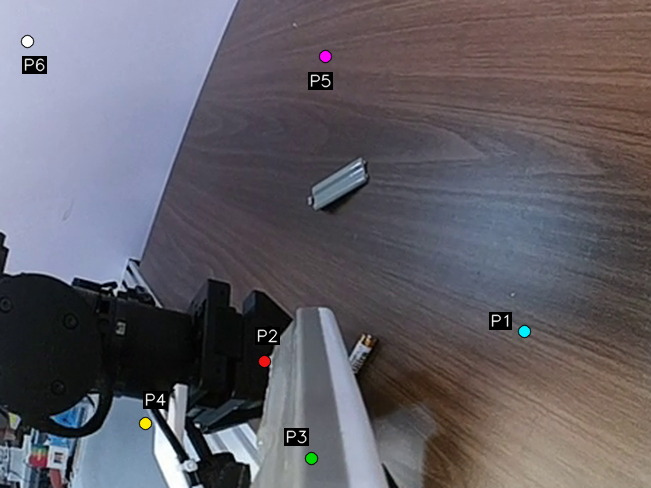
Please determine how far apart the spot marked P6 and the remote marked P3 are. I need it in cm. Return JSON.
{"answer_cm": 84.6}

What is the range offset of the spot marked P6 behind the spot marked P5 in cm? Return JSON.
{"answer_cm": 17.5}

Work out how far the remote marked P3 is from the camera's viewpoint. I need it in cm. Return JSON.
{"answer_cm": 6.8}

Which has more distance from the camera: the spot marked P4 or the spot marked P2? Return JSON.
{"answer": "spot marked P4"}

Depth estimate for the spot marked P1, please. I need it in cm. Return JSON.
{"answer_cm": 24.6}

